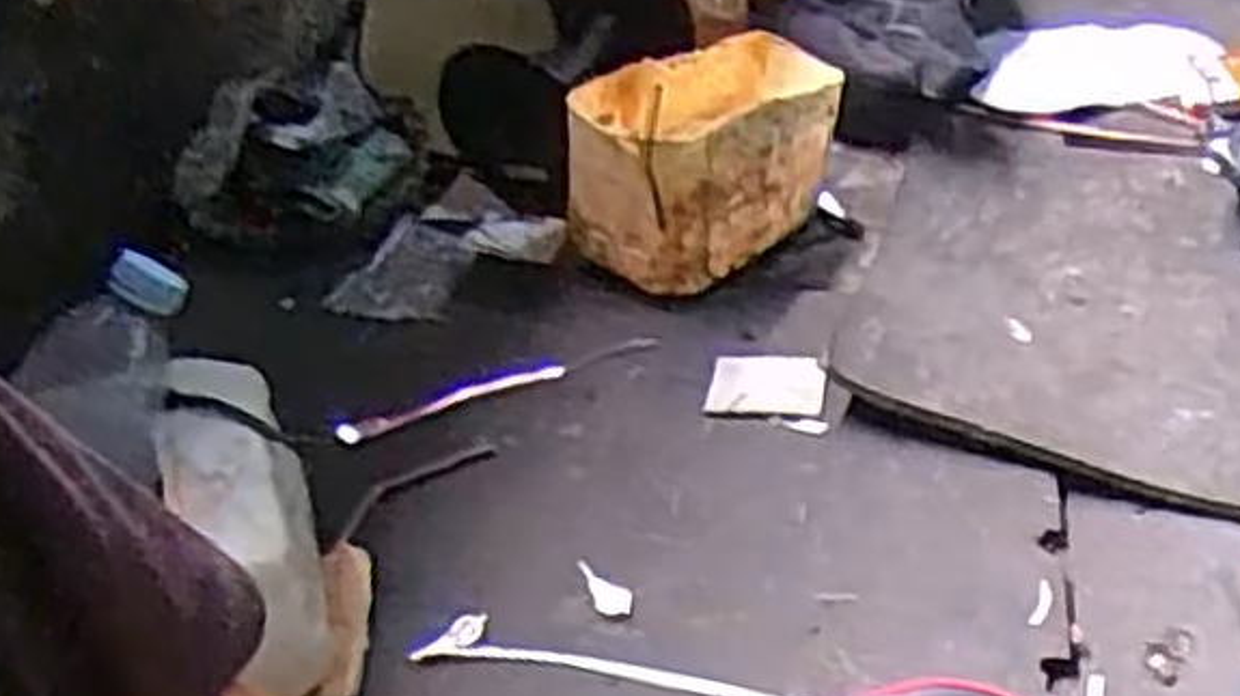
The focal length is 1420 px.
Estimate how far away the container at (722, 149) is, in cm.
96.5
